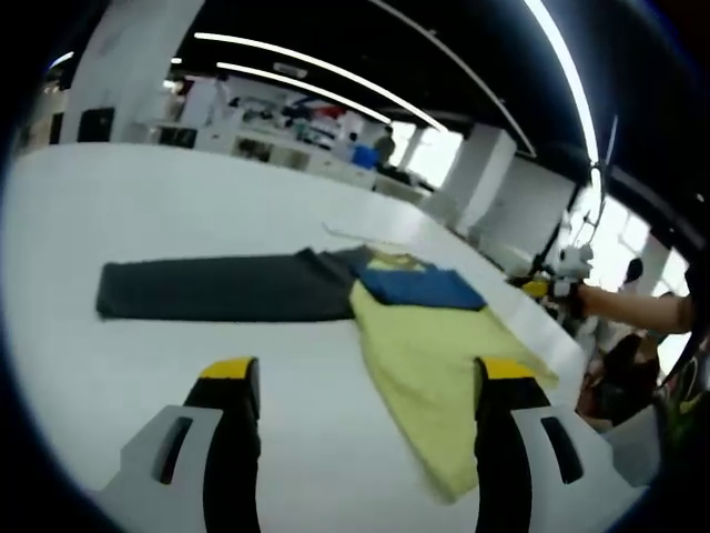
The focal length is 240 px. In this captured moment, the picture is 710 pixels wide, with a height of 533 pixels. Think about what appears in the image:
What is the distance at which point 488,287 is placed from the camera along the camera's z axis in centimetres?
60.9

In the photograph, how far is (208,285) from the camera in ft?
0.712

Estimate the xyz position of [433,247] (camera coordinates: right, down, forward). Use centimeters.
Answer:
(21.6, -4.3, 71.8)

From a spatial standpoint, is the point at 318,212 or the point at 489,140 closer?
the point at 318,212

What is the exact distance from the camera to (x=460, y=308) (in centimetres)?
40.6

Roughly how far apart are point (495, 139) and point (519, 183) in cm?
116.2

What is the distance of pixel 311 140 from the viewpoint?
201.18 inches

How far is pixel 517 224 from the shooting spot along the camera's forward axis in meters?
3.977

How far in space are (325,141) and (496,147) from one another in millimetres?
3975

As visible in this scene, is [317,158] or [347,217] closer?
[347,217]

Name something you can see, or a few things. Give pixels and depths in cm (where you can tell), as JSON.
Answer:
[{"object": "white desk", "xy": [133, 222]}, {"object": "blue panel", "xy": [422, 288], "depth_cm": 41.3}, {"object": "dark grey sleeve", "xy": [216, 288], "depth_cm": 22.1}, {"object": "garment", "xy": [438, 355], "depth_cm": 26.9}]

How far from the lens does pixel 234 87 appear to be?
4.052m

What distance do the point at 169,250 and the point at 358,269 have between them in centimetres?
29.1

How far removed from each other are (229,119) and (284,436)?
7.626 ft

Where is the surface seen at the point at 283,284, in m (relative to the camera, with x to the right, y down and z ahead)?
(-0.099, 0.030, 0.277)

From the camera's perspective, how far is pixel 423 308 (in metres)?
0.359

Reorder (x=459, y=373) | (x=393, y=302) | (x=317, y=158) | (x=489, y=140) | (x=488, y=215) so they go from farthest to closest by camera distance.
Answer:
1. (x=488, y=215)
2. (x=489, y=140)
3. (x=317, y=158)
4. (x=393, y=302)
5. (x=459, y=373)

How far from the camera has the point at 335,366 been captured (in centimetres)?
20.6
